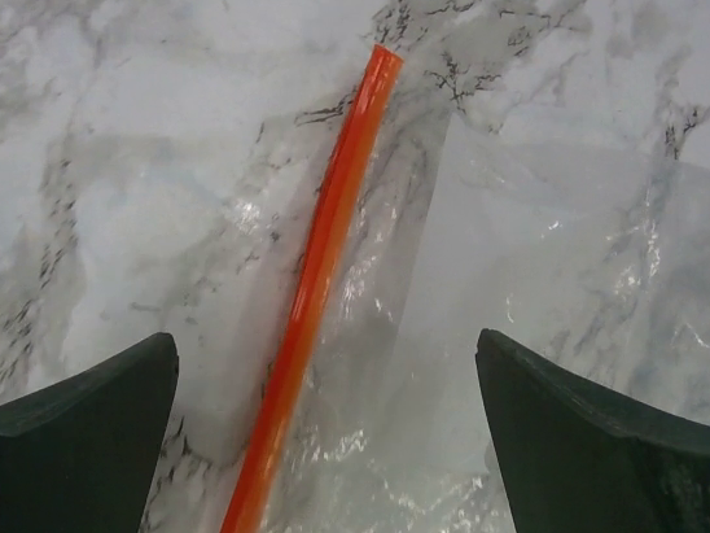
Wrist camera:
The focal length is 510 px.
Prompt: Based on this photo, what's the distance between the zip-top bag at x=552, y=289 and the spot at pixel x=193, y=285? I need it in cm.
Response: 16.1

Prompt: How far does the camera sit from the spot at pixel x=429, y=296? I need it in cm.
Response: 22.1

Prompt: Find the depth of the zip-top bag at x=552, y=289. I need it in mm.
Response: 239

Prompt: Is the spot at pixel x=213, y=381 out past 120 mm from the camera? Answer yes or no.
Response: yes

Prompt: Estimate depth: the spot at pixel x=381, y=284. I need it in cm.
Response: 21.6

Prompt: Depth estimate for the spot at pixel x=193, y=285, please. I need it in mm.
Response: 195

